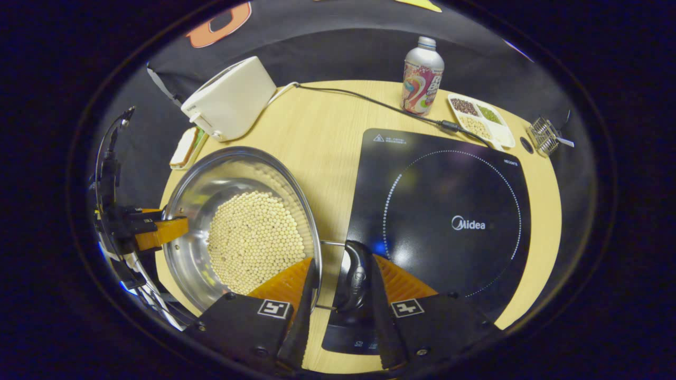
1. Find the depth of the spot at pixel (232,89). Answer in a sentence.
Along the camera's viewing axis, the spot at pixel (232,89) is 9 in out.
2. The spot at pixel (321,224) — depth? Answer in a sentence.
The distance from the camera to the spot at pixel (321,224) comes out to 9 in.
3. Along the viewing direction, how far away is the spot at pixel (338,116)? Tell me briefly.
The depth of the spot at pixel (338,116) is 12 in.
4. i need the depth for the spot at pixel (312,153)
Answer in a sentence.
The camera is separated from the spot at pixel (312,153) by 11 in.
5. Please tell me the depth of the spot at pixel (350,107) as seen from the camera. Answer in a sentence.
From where the picture was taken, the spot at pixel (350,107) is about 12 in away.
6. Depth ordering question: the spot at pixel (241,230) in front of the spot at pixel (446,110) relative to the camera? Reply YES or NO.
YES.
